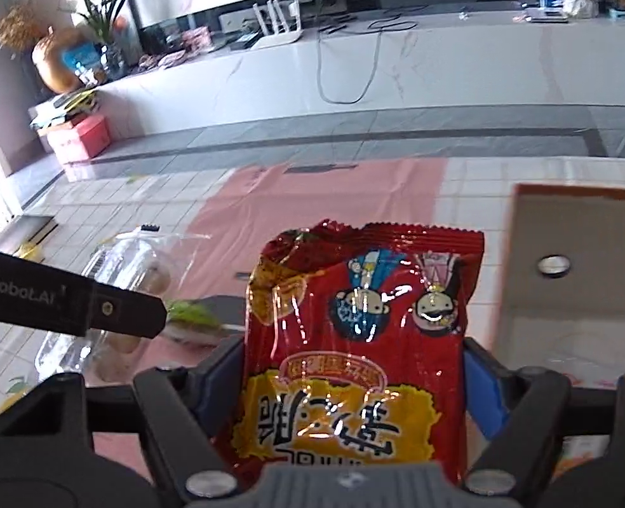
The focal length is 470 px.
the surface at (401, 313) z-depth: 0.13 m
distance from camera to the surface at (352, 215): 0.52 m
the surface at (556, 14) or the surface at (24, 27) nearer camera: the surface at (556, 14)
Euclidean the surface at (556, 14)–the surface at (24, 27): 2.65 m
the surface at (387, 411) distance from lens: 0.11 m
